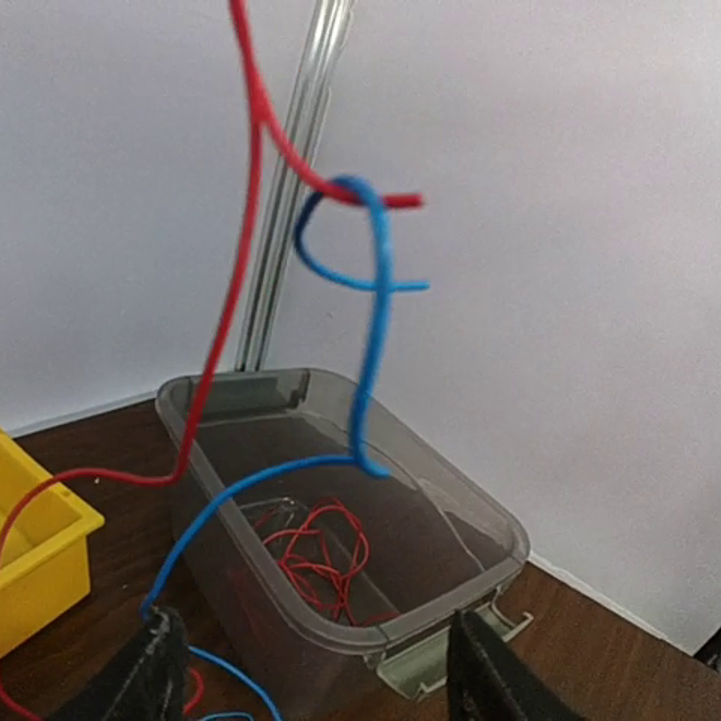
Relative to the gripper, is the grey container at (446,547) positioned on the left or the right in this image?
right
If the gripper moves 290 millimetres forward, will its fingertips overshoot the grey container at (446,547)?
yep
